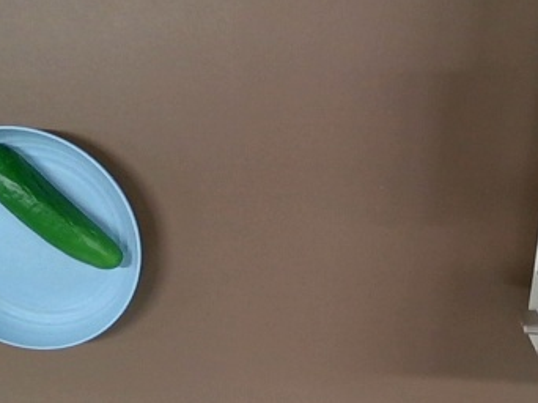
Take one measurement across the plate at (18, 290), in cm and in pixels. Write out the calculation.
Real size ≈ 22.3 cm
Edge pixels: (25, 128), (25, 347)
Size in pixels = 347 - 128 = 219 px
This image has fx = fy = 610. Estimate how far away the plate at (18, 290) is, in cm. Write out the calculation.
Distance from the camera = focal length · real size / size in pixels = 610 · 22.3 / 219 = 62.1 cm
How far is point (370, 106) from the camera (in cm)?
56.2
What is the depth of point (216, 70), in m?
0.554
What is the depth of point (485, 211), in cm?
58.9
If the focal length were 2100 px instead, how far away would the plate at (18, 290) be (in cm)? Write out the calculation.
Distance from the camera = focal length · real size / size in pixels = 2100 · 22.3 / 219 = 213.8 cm
